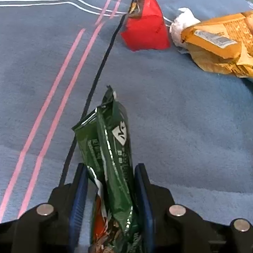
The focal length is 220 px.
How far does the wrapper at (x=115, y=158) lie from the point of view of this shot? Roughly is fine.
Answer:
roughly 10cm
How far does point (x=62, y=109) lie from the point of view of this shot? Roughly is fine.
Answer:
roughly 17cm
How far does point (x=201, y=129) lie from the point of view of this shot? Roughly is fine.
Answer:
roughly 19cm
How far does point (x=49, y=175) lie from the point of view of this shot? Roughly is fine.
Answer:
roughly 14cm
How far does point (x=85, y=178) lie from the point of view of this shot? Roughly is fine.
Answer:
roughly 10cm
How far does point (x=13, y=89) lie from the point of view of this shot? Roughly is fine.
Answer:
roughly 17cm
